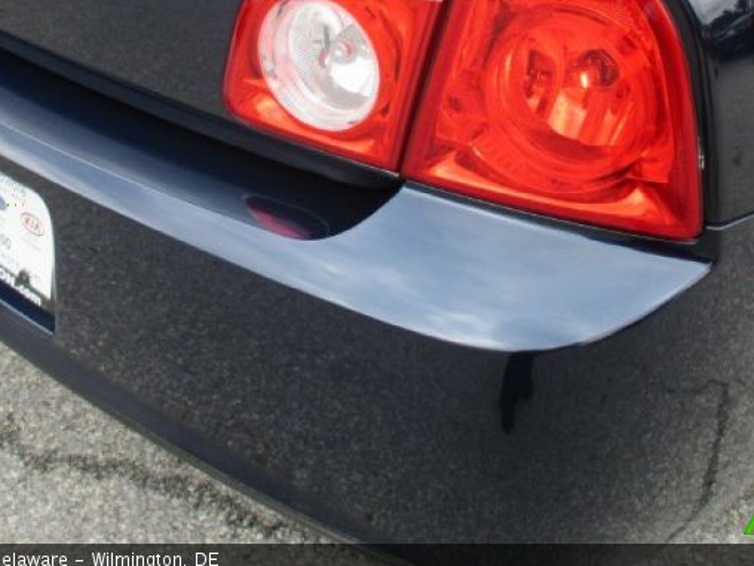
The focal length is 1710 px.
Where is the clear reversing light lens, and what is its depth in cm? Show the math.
Location: (318, 63)
Edge pixels: (281, 0), (356, 124)
Apparent span = sqrt((356 - 281)**2 + (124 - 0)**2) = 145 px
Real span ~ 14.7 cm
Depth = focal length * real span / apparent span = 1710 * 14.7 / 145 = 173.4 cm
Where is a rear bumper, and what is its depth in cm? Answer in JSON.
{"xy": [300, 330], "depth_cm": 172.1}
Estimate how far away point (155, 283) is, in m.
1.83
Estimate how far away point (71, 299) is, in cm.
193.7
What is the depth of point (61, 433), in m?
2.46
